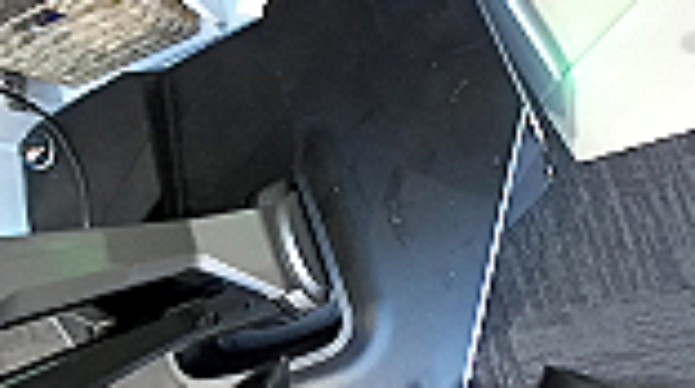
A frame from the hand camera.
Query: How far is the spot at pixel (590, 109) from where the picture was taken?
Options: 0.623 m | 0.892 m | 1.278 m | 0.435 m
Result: 0.435 m
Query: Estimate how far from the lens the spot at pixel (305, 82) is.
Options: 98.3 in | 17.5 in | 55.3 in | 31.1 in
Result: 17.5 in
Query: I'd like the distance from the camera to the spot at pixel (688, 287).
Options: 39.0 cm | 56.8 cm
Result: 56.8 cm
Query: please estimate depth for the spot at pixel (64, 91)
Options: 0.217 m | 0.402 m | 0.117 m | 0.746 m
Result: 0.746 m
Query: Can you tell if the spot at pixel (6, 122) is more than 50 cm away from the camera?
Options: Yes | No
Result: Yes
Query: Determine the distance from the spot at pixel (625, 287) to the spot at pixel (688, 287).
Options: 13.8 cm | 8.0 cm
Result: 8.0 cm
